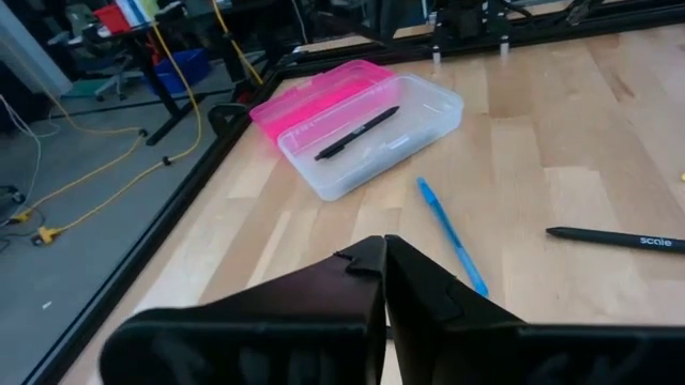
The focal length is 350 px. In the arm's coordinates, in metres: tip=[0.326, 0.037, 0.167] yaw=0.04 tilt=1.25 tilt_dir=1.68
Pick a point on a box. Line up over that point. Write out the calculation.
Box: at (420, 99)
Going straight down, the gripper lands: below the picture
Offset right in the picture ≈ 0.065 m
Offset up in the picture ≈ 0.389 m
Picture right, in the arm's axes = (cos(yaw), sin(yaw)) = (cos(0.04), sin(0.04)) = (0.999, 0.040)
Picture up, in the arm's axes = (-sin(yaw), cos(yaw)) = (-0.040, 0.999)
Move = offset right * picture right + offset up * picture up = 0.065 * (0.999, 0.040) + 0.389 * (-0.040, 0.999) = (0.049, 0.391) m
New position = tip + move = (0.326, 0.037) + (0.049, 0.391) = (0.375, 0.428) m
Length of the move = sqrt(0.049^2 + 0.391^2) = 0.394 m
Lined up before the move (within 0.02 m)? 0.394 >= 0.02, so no
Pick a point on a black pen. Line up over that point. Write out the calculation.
Black pen: at (334, 149)
Going straight down, the gripper lands: below the picture
Offset right in the picture ≈ -0.058 m
Offset up in the picture ≈ 0.315 m
Picture right, in the arm's axes = (cos(yaw), sin(yaw)) = (cos(0.04), sin(0.04)) = (0.999, 0.040)
Picture up, in the arm's axes = (-sin(yaw), cos(yaw)) = (-0.040, 0.999)
Move = offset right * picture right + offset up * picture up = -0.058 * (0.999, 0.040) + 0.315 * (-0.040, 0.999) = (-0.071, 0.312) m
New position = tip + move = (0.326, 0.037) + (-0.071, 0.312) = (0.255, 0.349) m
Length of the move = sqrt((-0.071)^2 + 0.312^2) = 0.320 m
Lined up before the move (within 0.02 m)? 0.320 >= 0.02, so no
